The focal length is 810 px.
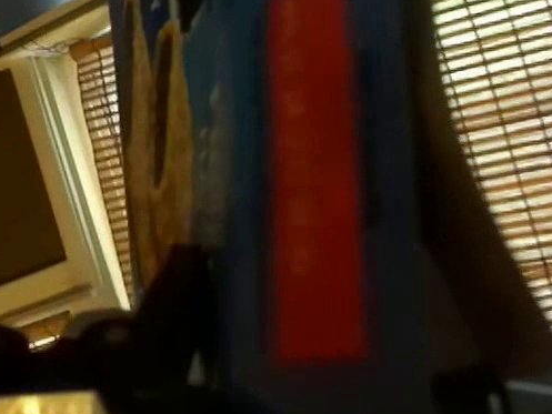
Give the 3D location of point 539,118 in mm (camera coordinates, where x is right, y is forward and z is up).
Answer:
(346, 1188, 121)

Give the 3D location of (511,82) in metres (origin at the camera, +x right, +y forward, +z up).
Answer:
(0.311, 1.185, 0.170)

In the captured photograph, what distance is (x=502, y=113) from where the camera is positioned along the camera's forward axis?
47.09 inches

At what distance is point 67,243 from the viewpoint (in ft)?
4.20

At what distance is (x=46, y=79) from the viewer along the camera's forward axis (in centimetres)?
123.2

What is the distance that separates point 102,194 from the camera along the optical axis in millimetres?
1290

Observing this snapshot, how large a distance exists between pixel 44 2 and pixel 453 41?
25.35 inches

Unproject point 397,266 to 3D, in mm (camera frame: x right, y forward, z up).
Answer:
(15, 107, -7)

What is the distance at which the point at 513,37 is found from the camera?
3.879ft

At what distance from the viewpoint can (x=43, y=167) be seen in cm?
125.8

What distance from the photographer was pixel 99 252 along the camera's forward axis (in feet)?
4.15

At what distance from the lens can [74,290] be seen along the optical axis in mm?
1315

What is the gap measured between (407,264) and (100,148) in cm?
124.0

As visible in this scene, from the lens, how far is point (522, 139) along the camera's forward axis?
1197 mm
